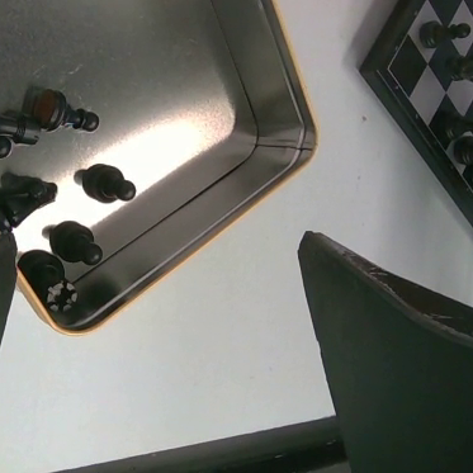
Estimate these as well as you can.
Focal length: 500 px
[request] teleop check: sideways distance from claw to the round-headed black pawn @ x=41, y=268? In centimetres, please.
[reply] About 5.9 centimetres to the left, I think.
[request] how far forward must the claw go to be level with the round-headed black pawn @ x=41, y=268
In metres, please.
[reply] 0.040 metres forward.
